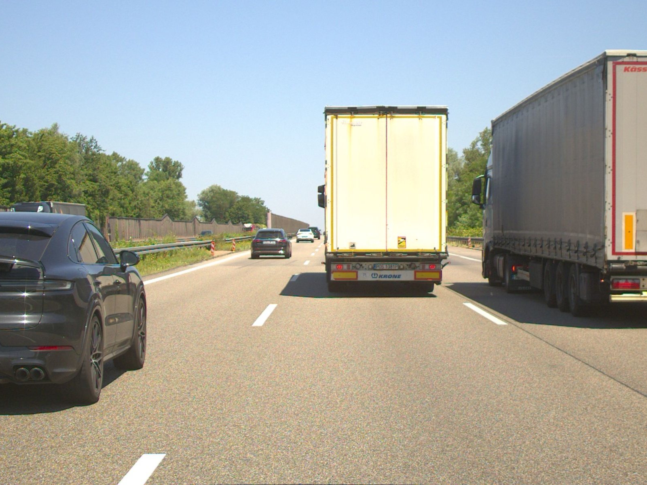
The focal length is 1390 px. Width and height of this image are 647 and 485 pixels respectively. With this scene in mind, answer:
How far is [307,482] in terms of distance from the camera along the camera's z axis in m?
8.30

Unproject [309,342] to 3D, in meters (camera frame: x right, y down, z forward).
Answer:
(-0.18, 1.30, 18.06)

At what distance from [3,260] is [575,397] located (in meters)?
5.41

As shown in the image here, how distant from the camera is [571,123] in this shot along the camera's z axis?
24.0 metres

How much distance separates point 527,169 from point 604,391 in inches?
663

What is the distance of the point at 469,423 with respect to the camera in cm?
1069

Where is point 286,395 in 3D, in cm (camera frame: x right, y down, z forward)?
(-33, 137, 1246)

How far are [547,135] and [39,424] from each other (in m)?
18.4

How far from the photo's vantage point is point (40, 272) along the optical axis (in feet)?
33.4

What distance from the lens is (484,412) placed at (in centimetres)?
1130

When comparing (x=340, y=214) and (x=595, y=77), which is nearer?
(x=595, y=77)

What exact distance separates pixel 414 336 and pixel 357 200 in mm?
9046

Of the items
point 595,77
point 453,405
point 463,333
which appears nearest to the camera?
point 453,405

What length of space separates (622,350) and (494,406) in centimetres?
561

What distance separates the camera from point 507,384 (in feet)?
43.3

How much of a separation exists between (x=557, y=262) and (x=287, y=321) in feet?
23.3

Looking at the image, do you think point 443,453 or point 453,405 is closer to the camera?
point 443,453

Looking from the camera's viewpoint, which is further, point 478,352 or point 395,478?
point 478,352

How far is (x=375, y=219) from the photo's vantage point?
27.9m

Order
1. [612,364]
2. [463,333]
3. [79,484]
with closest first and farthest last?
[79,484]
[612,364]
[463,333]

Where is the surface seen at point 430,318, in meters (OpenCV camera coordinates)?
(1.74, 1.23, 22.60)

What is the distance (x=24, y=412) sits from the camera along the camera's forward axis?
9503 millimetres

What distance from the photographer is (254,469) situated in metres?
8.67
